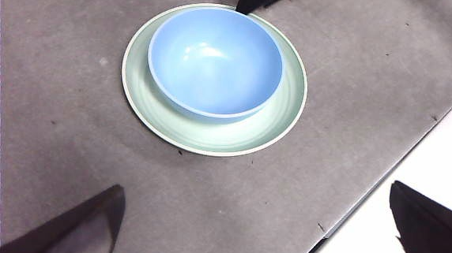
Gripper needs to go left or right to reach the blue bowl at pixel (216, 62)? left
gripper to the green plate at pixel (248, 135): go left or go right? left
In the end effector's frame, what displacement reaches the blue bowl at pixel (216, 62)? left 0.051 metres, then down 0.029 metres, then forward 0.312 metres
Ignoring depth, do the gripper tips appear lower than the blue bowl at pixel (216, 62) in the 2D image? yes
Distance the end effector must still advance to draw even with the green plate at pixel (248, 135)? 0.246 metres
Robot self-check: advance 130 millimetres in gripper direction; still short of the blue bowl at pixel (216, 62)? yes
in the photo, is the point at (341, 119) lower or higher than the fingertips higher
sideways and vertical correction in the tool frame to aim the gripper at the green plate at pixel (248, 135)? left 0.012 metres, then down 0.094 metres
